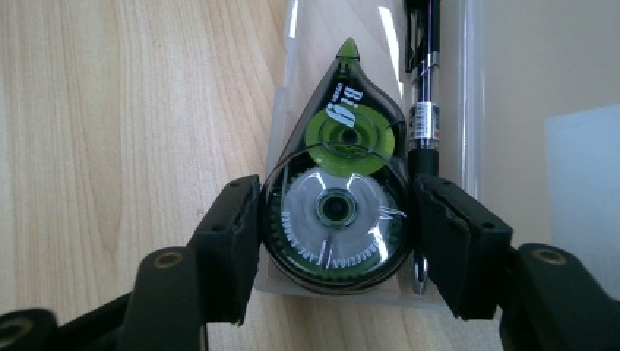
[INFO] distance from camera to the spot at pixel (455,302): 7.2 centimetres
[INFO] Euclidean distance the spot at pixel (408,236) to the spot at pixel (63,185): 14.1 centimetres
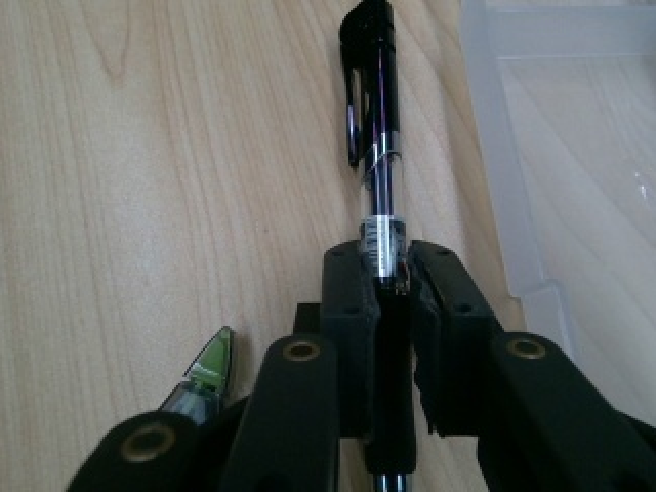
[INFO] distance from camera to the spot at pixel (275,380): 6.2 centimetres
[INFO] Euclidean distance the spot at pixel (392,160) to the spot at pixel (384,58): 2.4 centimetres
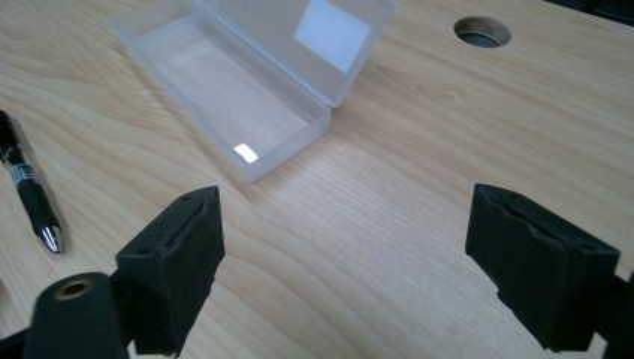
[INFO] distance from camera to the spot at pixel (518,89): 25.2 centimetres
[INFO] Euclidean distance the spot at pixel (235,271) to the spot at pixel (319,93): 12.9 centimetres
